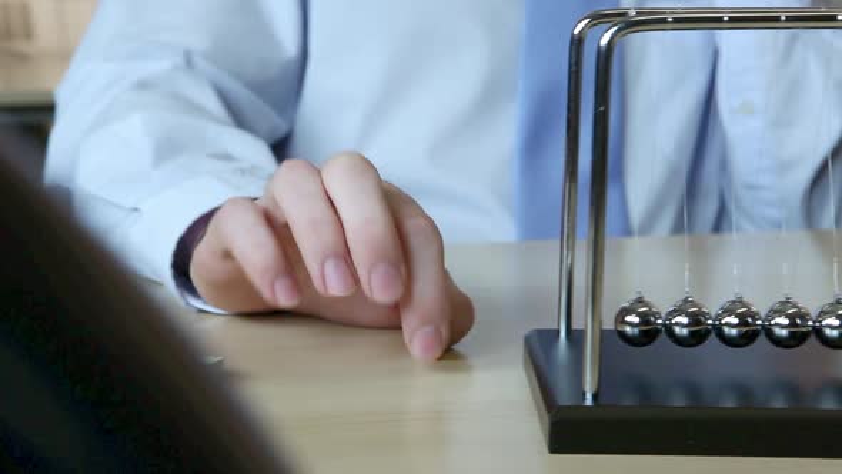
2 inches wide hole, the metal ball at column 638, row 323 pass or not
True or false?
true

How wide does the hand have to open to take the polished metal post at column 572, row 166? (Unit: inches)
0.2 inches

Tell me how long the polished metal post at column 572, row 166 is, end to end. (Unit: inches)
5.0 inches

